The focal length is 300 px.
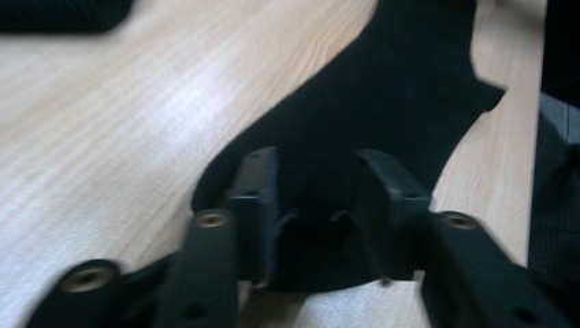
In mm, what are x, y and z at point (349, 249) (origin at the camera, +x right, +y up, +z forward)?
(19, -27, 94)

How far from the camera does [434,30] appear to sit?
19.7 centimetres

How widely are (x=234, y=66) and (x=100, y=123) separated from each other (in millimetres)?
65

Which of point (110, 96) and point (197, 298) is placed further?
point (110, 96)

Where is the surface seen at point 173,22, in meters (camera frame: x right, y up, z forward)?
(-0.059, 0.071, 0.148)

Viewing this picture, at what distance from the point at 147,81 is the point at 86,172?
0.047 metres

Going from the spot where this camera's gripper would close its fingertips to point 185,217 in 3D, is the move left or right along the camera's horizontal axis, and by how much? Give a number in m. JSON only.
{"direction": "left", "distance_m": 0.046}

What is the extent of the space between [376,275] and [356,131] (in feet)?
0.198

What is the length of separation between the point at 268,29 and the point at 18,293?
15.3 centimetres

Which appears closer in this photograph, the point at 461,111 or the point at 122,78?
the point at 122,78

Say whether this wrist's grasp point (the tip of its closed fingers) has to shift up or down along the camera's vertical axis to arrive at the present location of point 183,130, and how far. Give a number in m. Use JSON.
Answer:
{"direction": "up", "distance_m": 0.021}

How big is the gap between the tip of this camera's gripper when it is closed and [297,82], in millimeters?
62

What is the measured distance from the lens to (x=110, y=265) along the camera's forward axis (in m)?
0.058

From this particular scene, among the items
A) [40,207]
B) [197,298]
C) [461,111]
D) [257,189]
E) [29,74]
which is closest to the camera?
[197,298]

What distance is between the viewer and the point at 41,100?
11.2 centimetres

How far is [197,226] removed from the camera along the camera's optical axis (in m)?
0.066

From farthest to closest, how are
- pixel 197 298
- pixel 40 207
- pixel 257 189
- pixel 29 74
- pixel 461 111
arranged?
1. pixel 461 111
2. pixel 29 74
3. pixel 40 207
4. pixel 257 189
5. pixel 197 298

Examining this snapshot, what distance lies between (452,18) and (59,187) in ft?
0.817

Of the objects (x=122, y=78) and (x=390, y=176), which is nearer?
(x=390, y=176)

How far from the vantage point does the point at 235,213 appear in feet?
0.239

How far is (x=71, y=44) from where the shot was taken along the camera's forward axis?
0.127m

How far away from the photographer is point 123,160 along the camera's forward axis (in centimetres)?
10.9

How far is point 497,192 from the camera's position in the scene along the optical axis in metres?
0.153

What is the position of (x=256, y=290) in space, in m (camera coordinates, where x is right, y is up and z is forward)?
(-0.011, -0.040, 0.093)

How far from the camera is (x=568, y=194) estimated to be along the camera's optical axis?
204 millimetres

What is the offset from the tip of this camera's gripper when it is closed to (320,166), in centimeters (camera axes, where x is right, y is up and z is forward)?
(0.1, 0.7, -0.6)

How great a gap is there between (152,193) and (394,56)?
0.496 feet
